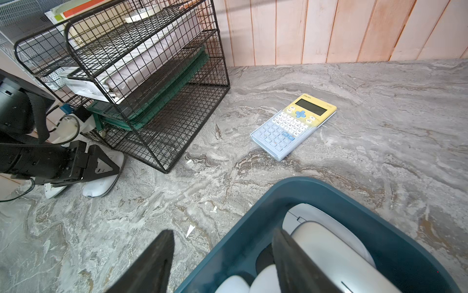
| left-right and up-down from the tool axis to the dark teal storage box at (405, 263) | right: 0.169 metres, down: 0.073 metres |
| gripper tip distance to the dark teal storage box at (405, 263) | 0.187 metres |
